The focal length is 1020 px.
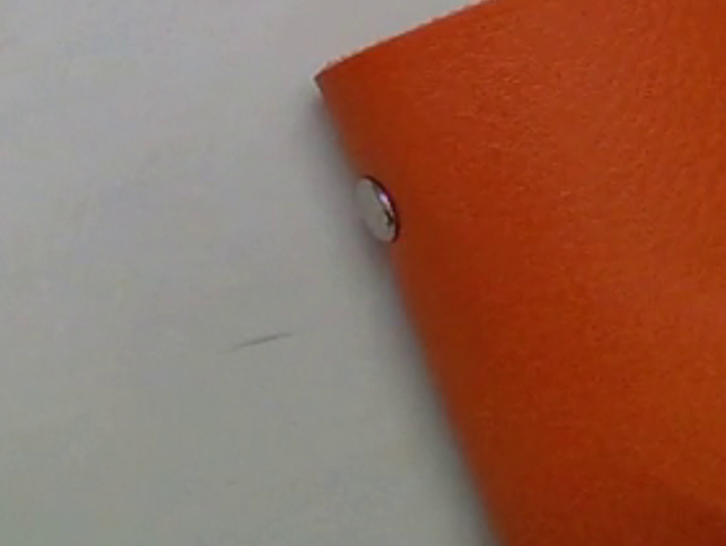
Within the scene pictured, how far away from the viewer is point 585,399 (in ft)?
0.319

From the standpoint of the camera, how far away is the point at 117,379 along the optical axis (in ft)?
0.328

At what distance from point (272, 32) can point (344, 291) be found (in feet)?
0.089

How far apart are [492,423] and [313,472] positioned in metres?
0.018

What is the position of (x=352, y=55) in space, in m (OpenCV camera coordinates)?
(-0.001, -0.021, 0.099)

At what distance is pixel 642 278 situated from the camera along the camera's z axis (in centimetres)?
9.7

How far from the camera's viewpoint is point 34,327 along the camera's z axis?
0.323 ft

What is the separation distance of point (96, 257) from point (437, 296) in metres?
0.034

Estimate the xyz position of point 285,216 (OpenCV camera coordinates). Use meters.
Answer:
(-0.008, -0.006, 0.102)

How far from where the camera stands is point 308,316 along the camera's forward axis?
0.337 feet

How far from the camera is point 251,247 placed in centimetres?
10.2

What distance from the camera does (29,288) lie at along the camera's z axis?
9.8cm

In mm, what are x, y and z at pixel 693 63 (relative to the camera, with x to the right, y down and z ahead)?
(30, -19, 98)

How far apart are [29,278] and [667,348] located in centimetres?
6.1

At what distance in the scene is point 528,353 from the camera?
97mm

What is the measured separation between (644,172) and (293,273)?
3.4 centimetres

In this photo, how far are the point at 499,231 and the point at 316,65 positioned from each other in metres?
0.025

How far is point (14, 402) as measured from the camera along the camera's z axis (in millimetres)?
98
